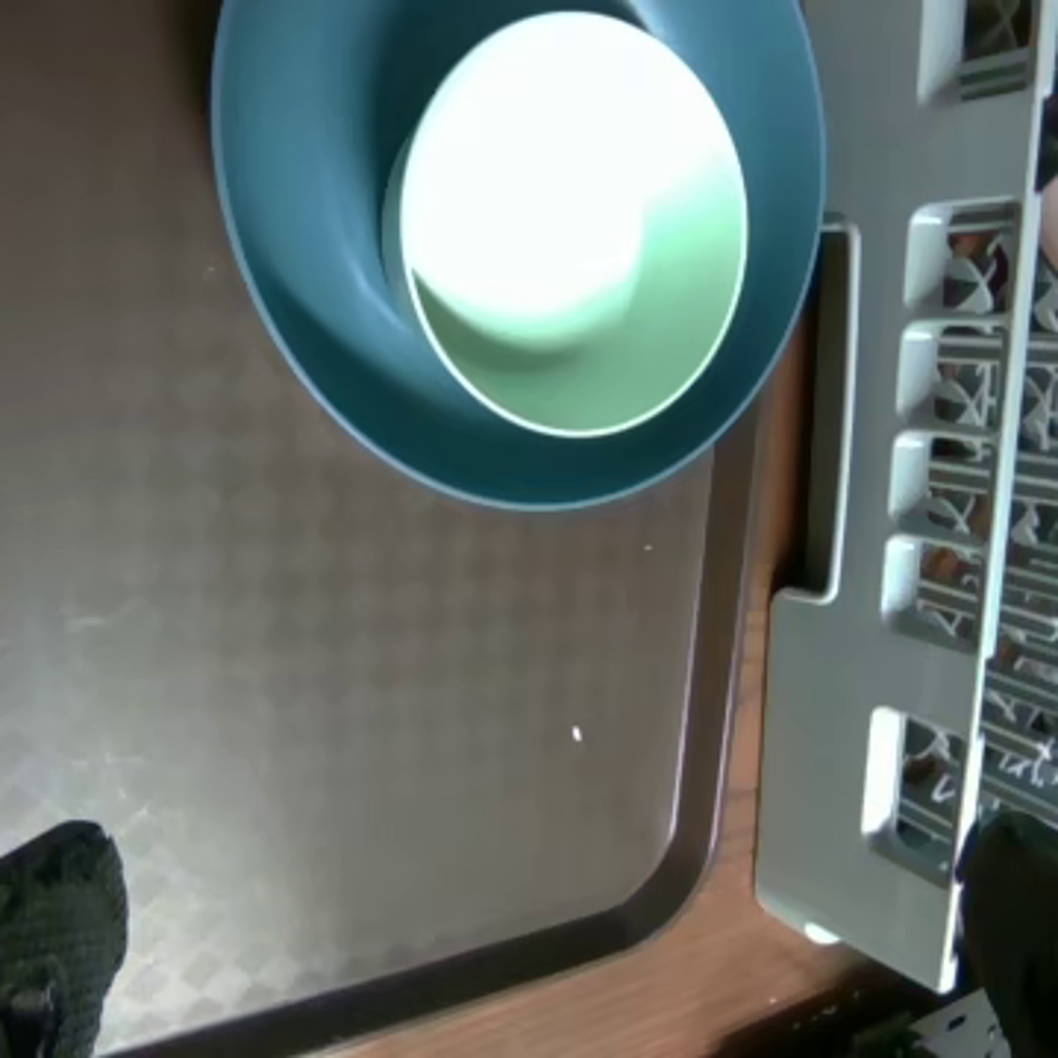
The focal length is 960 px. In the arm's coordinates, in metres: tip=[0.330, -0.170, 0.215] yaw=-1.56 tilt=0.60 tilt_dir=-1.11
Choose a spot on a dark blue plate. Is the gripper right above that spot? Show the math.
Dark blue plate: pixel (330, 63)
Where the gripper would land: (142, 510)
Gap right in the image ≈ 0.059 m
Gap up in the image ≈ 0.128 m
Image right, in the arm's axes = (cos(yaw), sin(yaw)) = (cos(-1.56), sin(-1.56)) = (0.011, -1.000)
Image up, in the arm's axes = (-sin(yaw), cos(yaw)) = (1.000, 0.011)
Move = gap right × image right + gap up × image up = 0.059 × (0.011, -1.000) + 0.128 × (1.000, 0.011) = (0.129, -0.058) m
New position = tip + move = (0.330, -0.170) + (0.129, -0.058) = (0.459, -0.228) m
Distance to move = √(0.129² + (-0.058)²) = 0.141 m
Lined up (within 0.02 m)? 0.141 ≥ 0.02, so no
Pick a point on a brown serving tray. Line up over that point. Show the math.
Brown serving tray: pixel (362, 686)
Where the gripper would land: (142, 510)
Gap right in the image ≈ 0.066 m
Gap up in the image ≈ -0.068 m
Image right, in the arm's axes = (cos(yaw), sin(yaw)) = (cos(-1.56), sin(-1.56)) = (0.011, -1.000)
Image up, in the arm's axes = (-sin(yaw), cos(yaw)) = (1.000, 0.011)
Move = gap right × image right + gap up × image up = 0.066 × (0.011, -1.000) + (-0.068) × (1.000, 0.011) = (-0.067, -0.067) m
New position = tip + move = (0.330, -0.170) + (-0.067, -0.067) = (0.263, -0.237) m
Distance to move = √((-0.067)² + (-0.067)²) = 0.095 m
Lined up already (within 0.02 m)? 0.095 ≥ 0.02, so no
